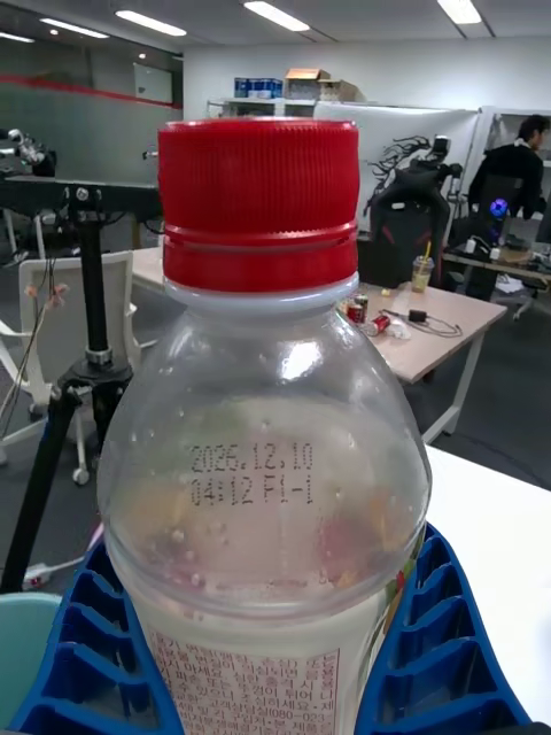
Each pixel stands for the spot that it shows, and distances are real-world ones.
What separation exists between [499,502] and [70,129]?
776.8 cm

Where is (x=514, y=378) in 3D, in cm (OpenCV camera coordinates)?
(169.2, 6.1, 314.0)

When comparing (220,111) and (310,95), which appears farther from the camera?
(220,111)

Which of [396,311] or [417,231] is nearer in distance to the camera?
[396,311]

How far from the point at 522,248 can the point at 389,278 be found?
1.639 metres

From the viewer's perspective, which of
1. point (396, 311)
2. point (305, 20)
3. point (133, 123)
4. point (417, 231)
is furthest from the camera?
point (133, 123)

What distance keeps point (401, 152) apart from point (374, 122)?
49.6cm

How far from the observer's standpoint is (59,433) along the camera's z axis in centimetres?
78.5

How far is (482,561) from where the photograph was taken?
0.635 metres

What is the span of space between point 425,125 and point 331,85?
1.787 m

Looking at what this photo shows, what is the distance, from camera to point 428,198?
288.8cm

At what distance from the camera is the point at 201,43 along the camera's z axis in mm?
7227

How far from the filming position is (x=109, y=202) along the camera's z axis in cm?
66.3

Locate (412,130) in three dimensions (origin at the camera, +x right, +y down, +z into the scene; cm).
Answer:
(166.3, -285.8, 534.4)

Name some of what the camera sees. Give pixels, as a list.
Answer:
- bottle (262, 481)

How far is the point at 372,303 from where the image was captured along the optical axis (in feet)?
6.594

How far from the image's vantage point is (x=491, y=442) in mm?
2431

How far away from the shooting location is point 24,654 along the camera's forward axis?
0.309 meters
